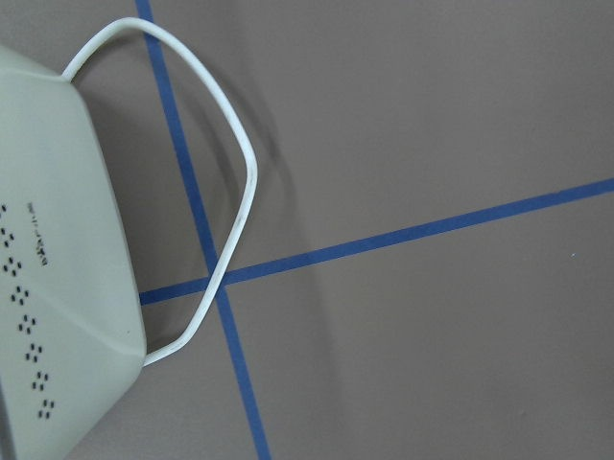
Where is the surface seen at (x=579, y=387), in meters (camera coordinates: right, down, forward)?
(0.216, 0.123, 0.350)

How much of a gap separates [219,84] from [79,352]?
0.209 metres

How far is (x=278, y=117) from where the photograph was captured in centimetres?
33.8

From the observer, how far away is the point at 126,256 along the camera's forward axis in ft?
1.050

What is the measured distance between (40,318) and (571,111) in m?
0.376

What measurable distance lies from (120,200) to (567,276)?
35.1cm

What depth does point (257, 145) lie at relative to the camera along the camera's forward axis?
0.339m

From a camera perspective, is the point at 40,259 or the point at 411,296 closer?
the point at 40,259

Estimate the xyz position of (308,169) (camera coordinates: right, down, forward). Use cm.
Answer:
(0.1, -4.8, 34.0)

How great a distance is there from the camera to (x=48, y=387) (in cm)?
20.7

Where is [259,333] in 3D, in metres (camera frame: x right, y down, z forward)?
(-0.037, 0.079, 0.348)

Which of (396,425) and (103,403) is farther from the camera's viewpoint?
(396,425)

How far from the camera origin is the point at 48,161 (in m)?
0.248

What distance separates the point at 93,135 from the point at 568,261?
36.9 cm

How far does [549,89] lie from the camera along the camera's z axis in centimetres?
33.8

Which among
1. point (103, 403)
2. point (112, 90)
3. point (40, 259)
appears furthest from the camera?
point (112, 90)

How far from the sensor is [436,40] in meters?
0.335

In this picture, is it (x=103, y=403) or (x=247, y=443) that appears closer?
(x=103, y=403)

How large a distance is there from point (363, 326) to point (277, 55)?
21.8 centimetres

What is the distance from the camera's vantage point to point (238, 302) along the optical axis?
34.7 cm

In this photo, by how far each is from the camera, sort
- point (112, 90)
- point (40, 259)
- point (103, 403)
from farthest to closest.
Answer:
point (112, 90), point (103, 403), point (40, 259)

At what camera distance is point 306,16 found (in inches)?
13.13

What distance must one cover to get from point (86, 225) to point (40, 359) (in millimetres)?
94
